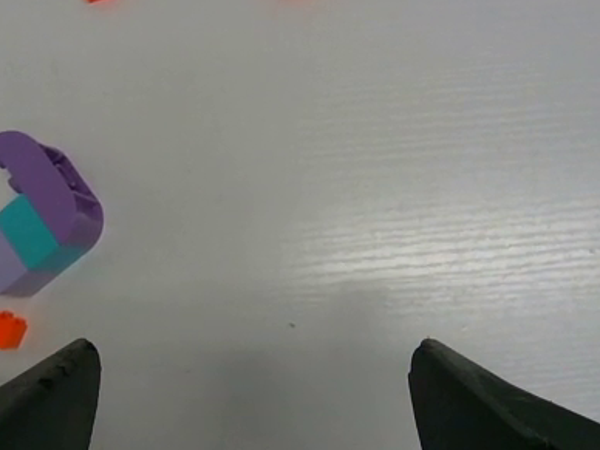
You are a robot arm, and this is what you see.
Q1. In this picture, how far from the camera is the spot at x=115, y=99?
A1. 0.307 m

Q2. Would you say the spot at x=300, y=113 lies more than 0.47 m from where the camera is? Answer yes or no.
A2. no

Q3. If I'm looking through this camera, how far away is the spot at x=443, y=113?
A3. 0.292 m

Q4. How far from the camera would you say the spot at x=526, y=395 is?
A4. 0.106 m

Q5. What's the depth to the spot at x=85, y=367?
A5. 0.133 m

Q6. Can you tell if the spot at x=194, y=161 is more than 0.5 m away from the camera? Answer yes or no.
A6. no

